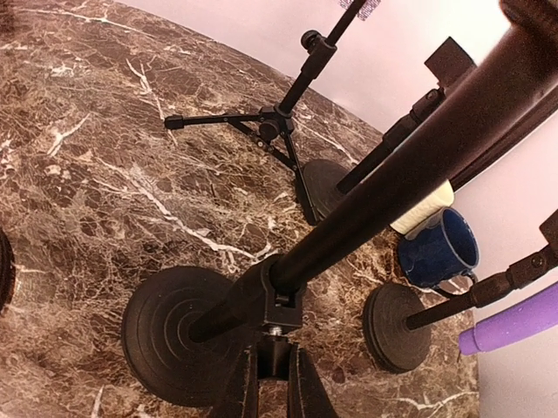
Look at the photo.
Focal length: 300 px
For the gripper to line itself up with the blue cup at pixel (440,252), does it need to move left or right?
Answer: right
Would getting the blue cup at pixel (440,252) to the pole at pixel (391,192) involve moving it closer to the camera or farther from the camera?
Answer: closer
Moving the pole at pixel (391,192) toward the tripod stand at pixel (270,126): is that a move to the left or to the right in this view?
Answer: left
